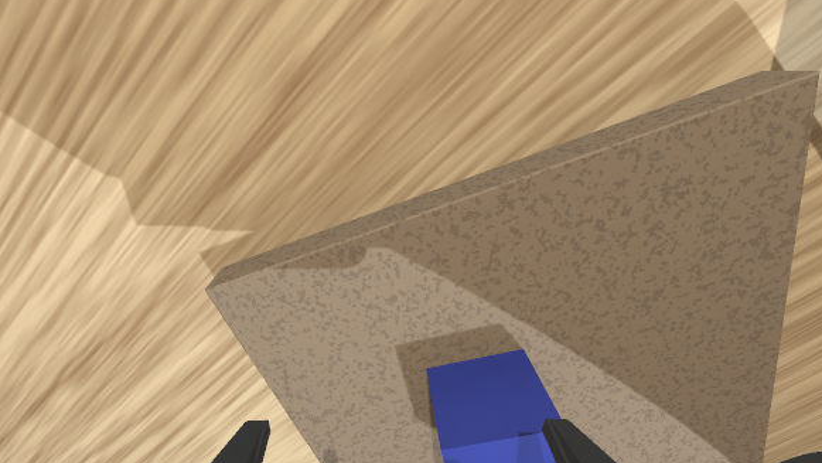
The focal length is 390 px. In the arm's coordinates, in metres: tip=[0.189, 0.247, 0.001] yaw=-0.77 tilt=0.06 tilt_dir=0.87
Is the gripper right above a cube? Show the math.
Cube: pixel (495, 435)
Spot straight below the gripper: (395, 306)
Error right in the picture ≈ 0.038 m
Error up in the picture ≈ -0.030 m
Picture right, in the arm's axes = (cos(yaw), sin(yaw)) = (cos(-0.77), sin(-0.77)) = (0.718, -0.696)
Picture up, in the arm's axes = (-sin(yaw), cos(yaw)) = (0.696, 0.718)
Move = error right · picture right + error up · picture up = 0.038 · (0.718, -0.696) + (-0.030) · (0.696, 0.718) = (0.006, -0.048) m
Target = tip + move = (0.189, 0.247) + (0.006, -0.048) = (0.195, 0.199) m
Distance to move = √(0.006² + (-0.048)²) = 0.048 m
Lined up (within 0.02 m)? 0.048 ≥ 0.02, so no
